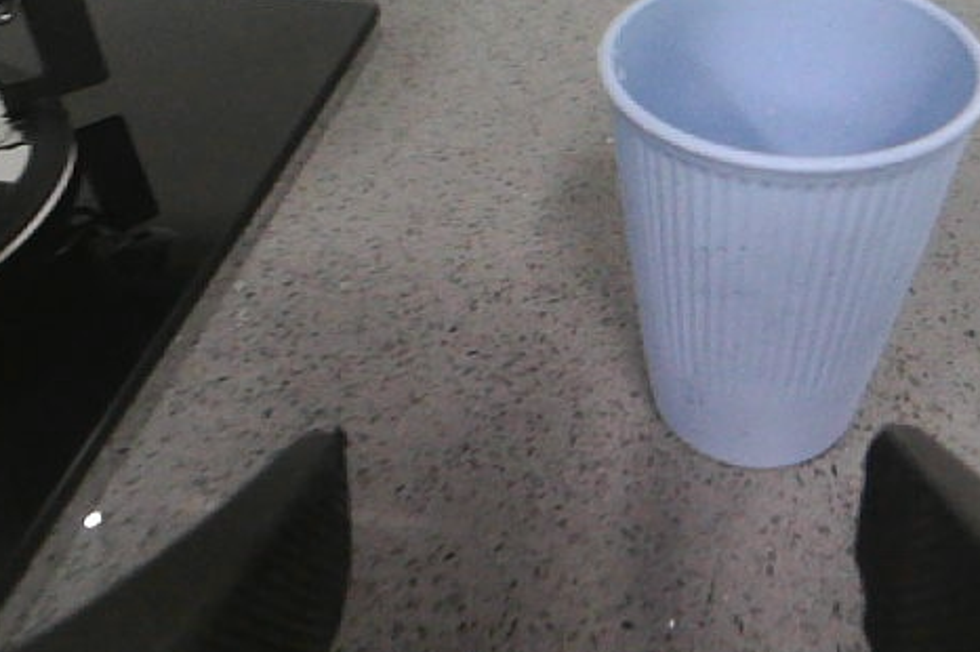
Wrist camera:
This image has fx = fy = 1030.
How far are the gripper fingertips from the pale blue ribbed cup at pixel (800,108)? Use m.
My estimate: 0.163 metres.
